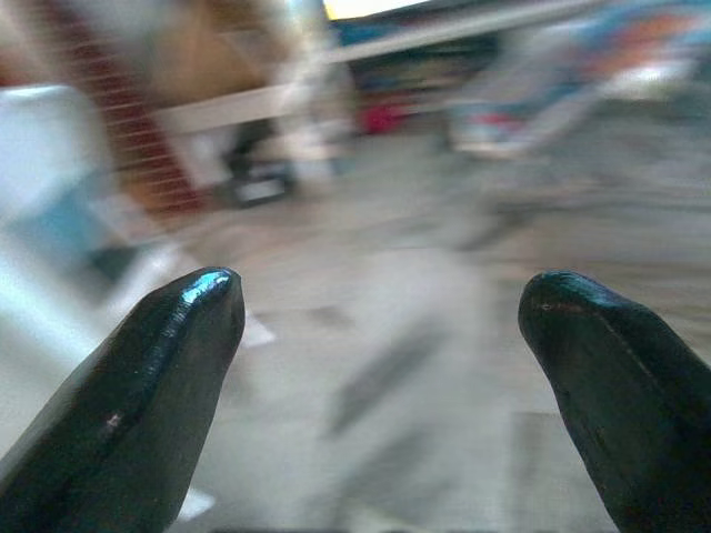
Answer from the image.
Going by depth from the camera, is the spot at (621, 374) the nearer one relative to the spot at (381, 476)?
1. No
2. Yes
2
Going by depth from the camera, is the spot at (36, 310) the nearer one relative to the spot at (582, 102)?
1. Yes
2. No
1
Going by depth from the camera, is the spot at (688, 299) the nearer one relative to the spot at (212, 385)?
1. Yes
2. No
2
